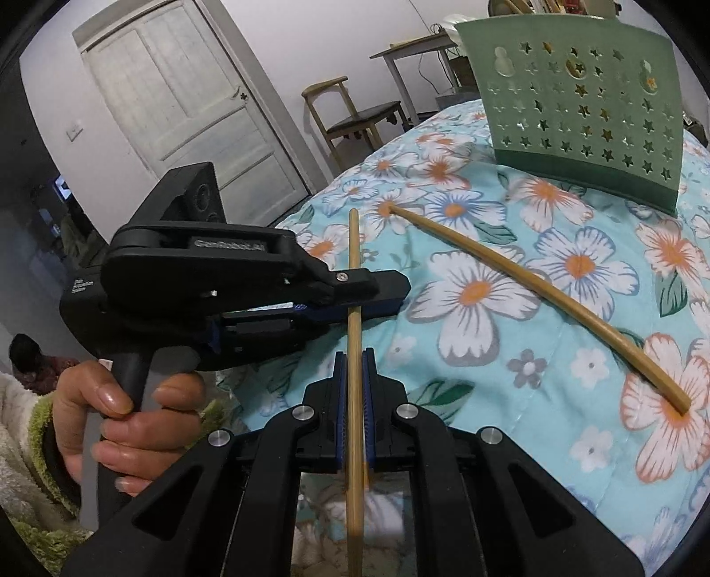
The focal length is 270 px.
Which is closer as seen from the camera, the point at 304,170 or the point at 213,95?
the point at 213,95

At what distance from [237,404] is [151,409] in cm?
6.8

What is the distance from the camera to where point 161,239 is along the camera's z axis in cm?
8.1

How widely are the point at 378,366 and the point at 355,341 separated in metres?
0.016

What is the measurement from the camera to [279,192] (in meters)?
1.740

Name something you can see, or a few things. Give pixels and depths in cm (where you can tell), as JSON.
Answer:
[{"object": "white door", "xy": [178, 89], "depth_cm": 104.0}, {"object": "wooden chair", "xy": [351, 111], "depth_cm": 149.1}, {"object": "flowered blue cloth", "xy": [554, 354], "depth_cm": 8.7}, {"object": "green star-pierced holder", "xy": [576, 111]}]

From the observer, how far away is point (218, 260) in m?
0.085

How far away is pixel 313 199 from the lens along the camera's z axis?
294 millimetres

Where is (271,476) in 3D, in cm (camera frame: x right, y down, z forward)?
(-2.0, 4.5, 5.4)

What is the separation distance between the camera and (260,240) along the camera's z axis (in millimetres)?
100

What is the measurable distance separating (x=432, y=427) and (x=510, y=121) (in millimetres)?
227

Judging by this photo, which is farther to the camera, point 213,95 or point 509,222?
point 213,95

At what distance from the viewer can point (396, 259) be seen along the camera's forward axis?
6.68 inches

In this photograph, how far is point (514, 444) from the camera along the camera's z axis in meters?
0.060

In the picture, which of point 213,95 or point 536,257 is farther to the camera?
point 213,95

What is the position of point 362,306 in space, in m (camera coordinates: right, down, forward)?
(0.005, 0.006, 0.138)

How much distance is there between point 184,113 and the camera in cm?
114.5

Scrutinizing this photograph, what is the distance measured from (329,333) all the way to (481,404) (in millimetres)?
90
